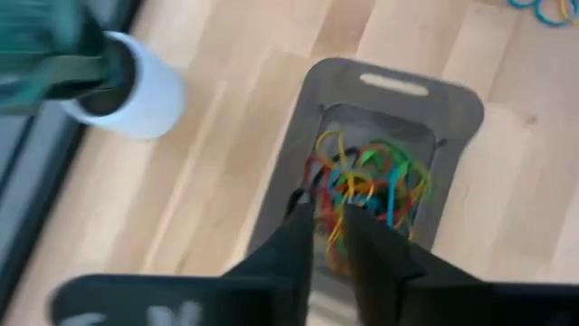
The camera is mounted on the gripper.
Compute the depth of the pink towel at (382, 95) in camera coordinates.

I don't see the pink towel anywhere in the frame.

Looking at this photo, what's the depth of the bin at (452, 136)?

Looks like 0.261 metres.

